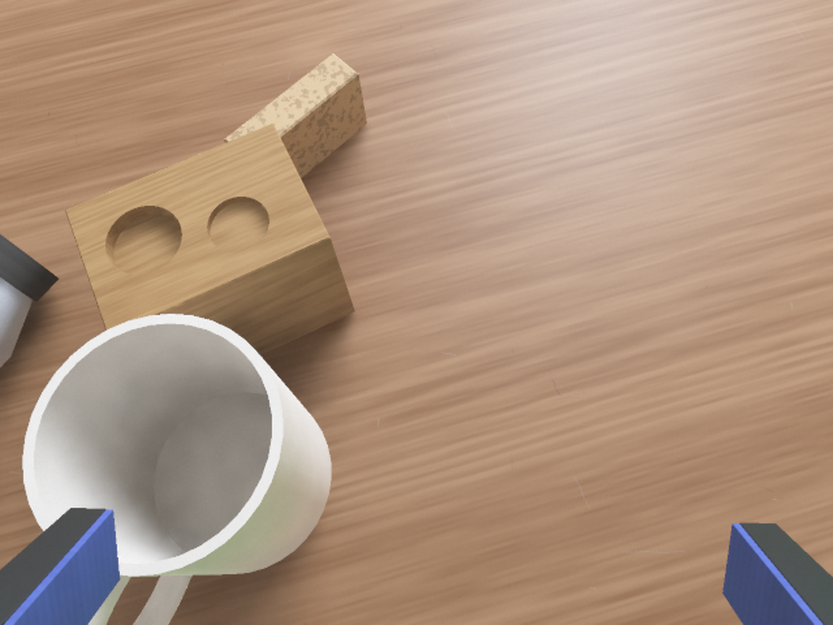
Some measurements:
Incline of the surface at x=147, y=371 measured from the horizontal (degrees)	90
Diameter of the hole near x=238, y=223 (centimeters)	2.1
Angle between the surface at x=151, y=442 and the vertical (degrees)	0
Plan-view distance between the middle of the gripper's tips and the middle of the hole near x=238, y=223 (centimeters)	12.5
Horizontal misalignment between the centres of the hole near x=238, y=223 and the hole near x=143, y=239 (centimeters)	3.2
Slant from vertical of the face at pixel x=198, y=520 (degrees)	90
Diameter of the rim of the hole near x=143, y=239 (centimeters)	2.6
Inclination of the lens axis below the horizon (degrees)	69
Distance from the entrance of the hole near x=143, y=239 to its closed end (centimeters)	0.6
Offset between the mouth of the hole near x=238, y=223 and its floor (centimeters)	0.3
